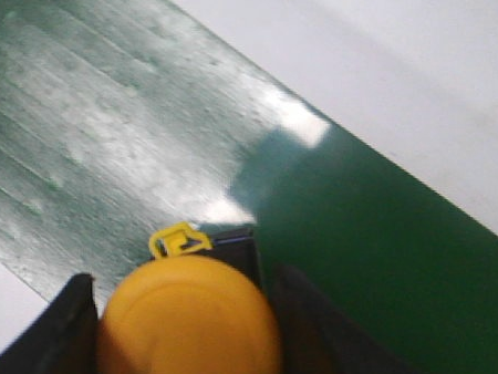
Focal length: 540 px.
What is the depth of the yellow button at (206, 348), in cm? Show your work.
Actual span: about 3.3 cm
Opposite edges: (97, 348), (280, 348)
Span in the image = 280 - 97 = 183 px
Depth = focal length * actual span / span in the image = 540 * 3.3 / 183 = 9.7 cm
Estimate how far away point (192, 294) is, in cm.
9.6
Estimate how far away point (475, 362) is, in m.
0.235
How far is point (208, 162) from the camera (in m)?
0.256
